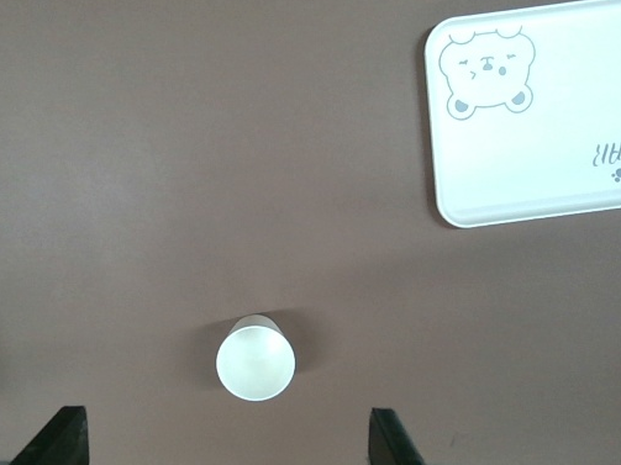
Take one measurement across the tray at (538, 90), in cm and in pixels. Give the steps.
Real span ~ 22.1 cm
Opposite edges: (531, 9), (557, 214)
Apparent span = sqrt((557 - 531)**2 + (214 - 9)**2) = 207 px
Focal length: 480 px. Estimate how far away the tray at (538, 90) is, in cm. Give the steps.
Distance = focal length * real span / apparent span = 480 * 22.1 / 207 = 51.2 cm
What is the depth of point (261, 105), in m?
0.517
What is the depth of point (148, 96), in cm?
51.6
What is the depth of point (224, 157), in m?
0.525
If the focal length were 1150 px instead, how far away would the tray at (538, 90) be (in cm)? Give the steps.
Distance = focal length * real span / apparent span = 1150 * 22.1 / 207 = 122.8 cm
